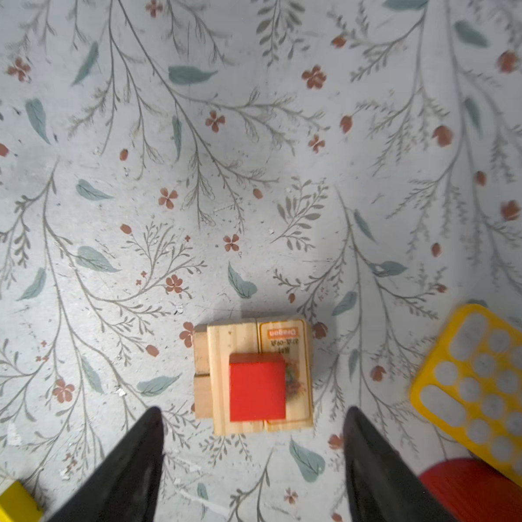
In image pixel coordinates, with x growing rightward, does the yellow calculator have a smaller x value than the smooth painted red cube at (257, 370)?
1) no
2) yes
1)
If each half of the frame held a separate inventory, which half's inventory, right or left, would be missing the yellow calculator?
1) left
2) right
1)
